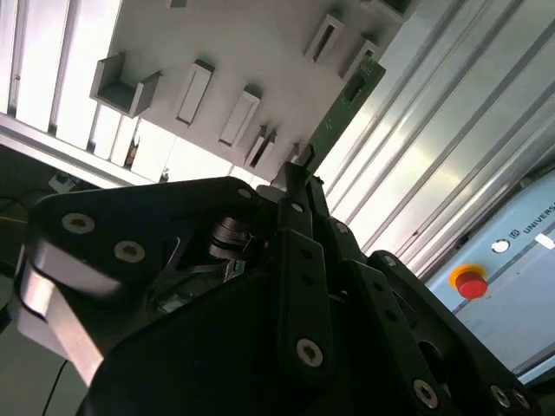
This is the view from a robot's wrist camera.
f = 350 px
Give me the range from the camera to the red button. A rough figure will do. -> 14 in
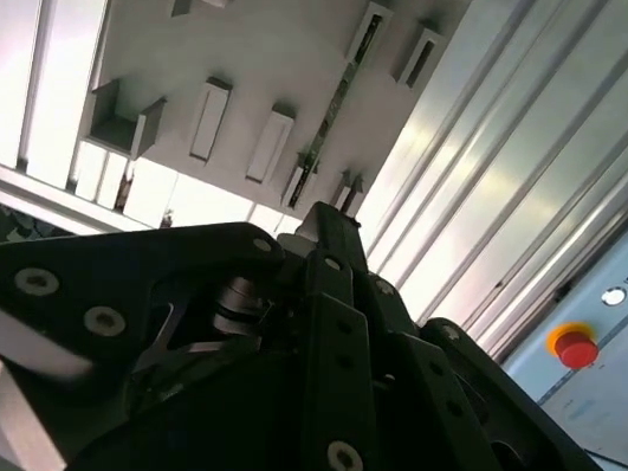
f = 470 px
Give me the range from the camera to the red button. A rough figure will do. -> 14 in
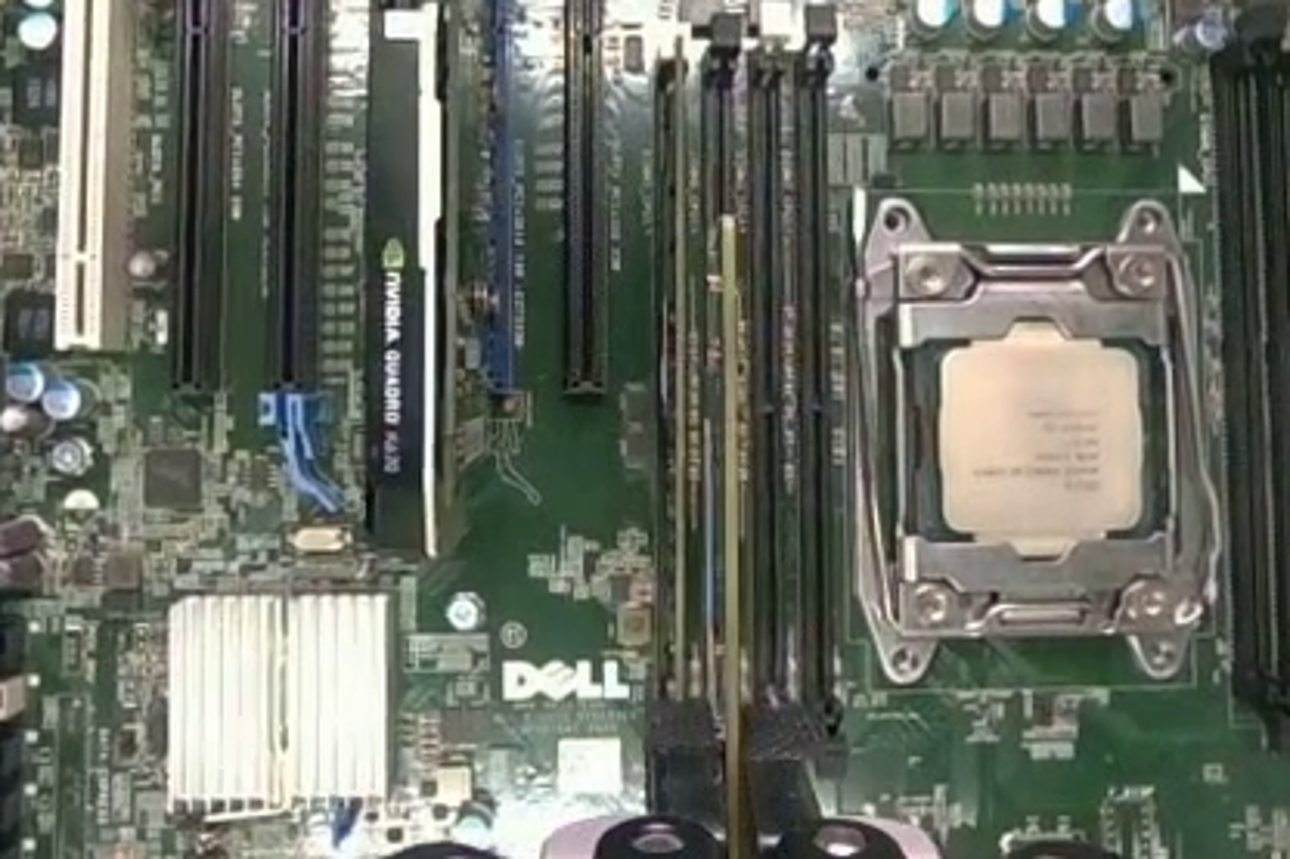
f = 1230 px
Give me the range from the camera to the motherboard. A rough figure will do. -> 10 in
